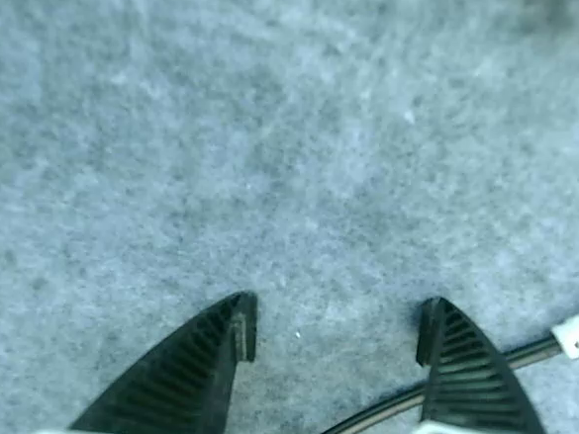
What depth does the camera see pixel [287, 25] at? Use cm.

It's about 10 centimeters away.

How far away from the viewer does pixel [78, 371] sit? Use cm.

Around 14 centimeters.

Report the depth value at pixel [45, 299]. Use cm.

Somewhere near 13 centimeters.

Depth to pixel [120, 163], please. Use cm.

It's roughly 11 centimeters from the lens.

